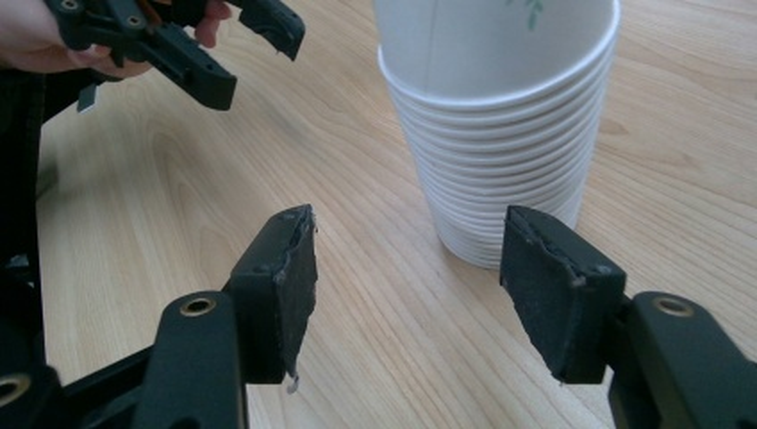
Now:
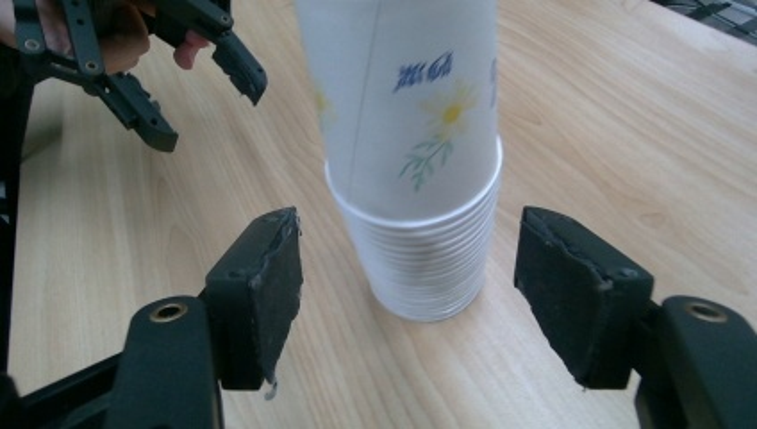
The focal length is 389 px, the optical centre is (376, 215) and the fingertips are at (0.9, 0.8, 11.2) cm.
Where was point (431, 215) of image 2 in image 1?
[522, 86]
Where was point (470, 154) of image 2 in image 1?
out of view
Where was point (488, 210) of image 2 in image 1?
[600, 86]
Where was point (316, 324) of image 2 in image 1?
[388, 296]
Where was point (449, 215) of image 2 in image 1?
[551, 82]
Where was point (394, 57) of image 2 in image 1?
out of view
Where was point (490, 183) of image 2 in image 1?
[603, 42]
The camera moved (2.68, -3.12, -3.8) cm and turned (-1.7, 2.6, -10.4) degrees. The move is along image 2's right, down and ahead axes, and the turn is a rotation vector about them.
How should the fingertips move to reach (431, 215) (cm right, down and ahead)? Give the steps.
Same point in image 1: (522, 86)
Lens distortion: small
Corrected for the turn = (522, 86) rotated by (1.7, -2.6, 10.4) degrees = (525, 102)
Shift in y = 102 - 215 = -113 px
Pixels from centre = 102 - 215 = -113 px
Depth = (focal length × move down - pixels from centre × move ahead) / shift = (389 × (-3.12) - (-113) × (-3.8)) / (-113) = (-1213.68 - 429.4) / (-113) = -1643.08 / (-113) = 14.5 cm
Right of the camera = (x - centre x) × depth / focal length = (431 - 376) × 14.5 / 389 = 2.1 cm
Down from the camera = (y - centre y) × depth / focal length = (215 - 215) × 14.5 / 389 = 0.0 cm
Offset = (right, down, depth) - fingertips = (2.1, 0.0, 14.5) - (0.9, 0.8, 11.2) = (1.2, -0.8, 3.3) cm
Between the fingers? no
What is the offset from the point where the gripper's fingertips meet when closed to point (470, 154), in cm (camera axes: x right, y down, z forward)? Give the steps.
Same point in image 1: out of view, so can't triangulate
Depth by eye ≈ 12.9 cm
Right of the camera = (x - centre x) × depth / focal length = (470 - 376) × 12.9 / 389 = 3.1 cm
Down from the camera = (y - centre y) × depth / focal length = (154 - 215) × 12.9 / 389 = -2.0 cm
Offset = (right, down, depth) - fingertips = (3.1, -2.0, 12.9) - (0.9, 0.8, 11.2) = (2.2, -2.8, 1.7) cm
Between the fingers? no
